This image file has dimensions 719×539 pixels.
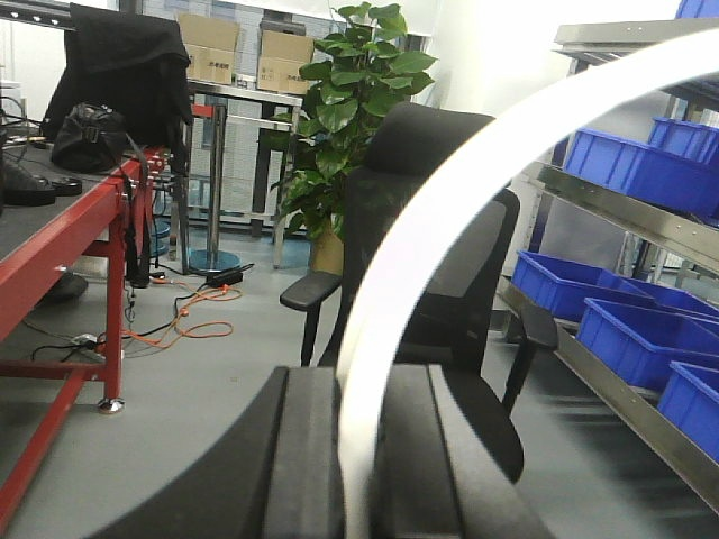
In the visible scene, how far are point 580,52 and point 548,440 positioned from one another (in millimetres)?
1478

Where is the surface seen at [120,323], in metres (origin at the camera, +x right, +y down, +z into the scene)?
(-0.700, 0.246, 1.736)

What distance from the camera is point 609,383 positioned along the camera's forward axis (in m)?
1.767

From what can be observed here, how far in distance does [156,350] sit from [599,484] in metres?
1.624

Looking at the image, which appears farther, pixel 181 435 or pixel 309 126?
pixel 309 126

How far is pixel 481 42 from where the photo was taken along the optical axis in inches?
95.81

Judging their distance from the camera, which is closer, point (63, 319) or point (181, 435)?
point (181, 435)

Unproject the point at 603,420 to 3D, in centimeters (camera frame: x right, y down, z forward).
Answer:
(99.2, 67.8, 216.2)

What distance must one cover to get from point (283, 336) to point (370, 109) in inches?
44.14

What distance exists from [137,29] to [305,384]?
1.868m

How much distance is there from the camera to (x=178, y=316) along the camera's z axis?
2413 mm

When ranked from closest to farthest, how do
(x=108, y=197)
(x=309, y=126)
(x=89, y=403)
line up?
(x=108, y=197) < (x=89, y=403) < (x=309, y=126)

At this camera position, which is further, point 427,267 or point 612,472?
point 612,472

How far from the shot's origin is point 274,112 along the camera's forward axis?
123.75 inches

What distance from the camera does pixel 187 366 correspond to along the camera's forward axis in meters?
2.079

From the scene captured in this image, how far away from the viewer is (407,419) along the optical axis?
0.086 meters

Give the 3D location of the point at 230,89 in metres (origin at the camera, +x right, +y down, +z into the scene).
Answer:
(-0.570, -0.770, 2.756)

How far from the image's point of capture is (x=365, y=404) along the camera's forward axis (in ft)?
0.285

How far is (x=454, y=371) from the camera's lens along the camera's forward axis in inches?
61.89

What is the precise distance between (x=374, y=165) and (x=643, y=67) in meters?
1.455

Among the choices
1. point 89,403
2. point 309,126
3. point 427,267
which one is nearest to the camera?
point 427,267

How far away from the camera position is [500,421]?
4.463ft

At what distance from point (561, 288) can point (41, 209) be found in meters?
1.730
